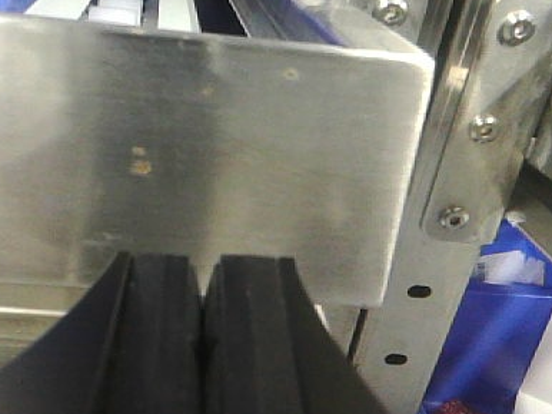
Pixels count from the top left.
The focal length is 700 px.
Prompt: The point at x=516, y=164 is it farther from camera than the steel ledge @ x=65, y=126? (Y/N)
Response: Y

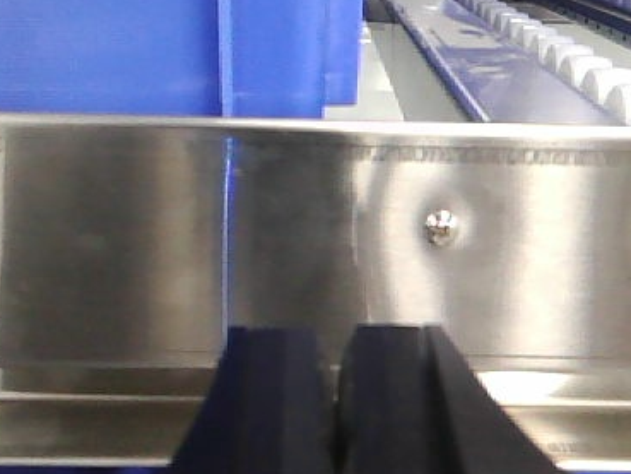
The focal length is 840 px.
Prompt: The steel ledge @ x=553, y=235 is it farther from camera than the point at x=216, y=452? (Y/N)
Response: Y

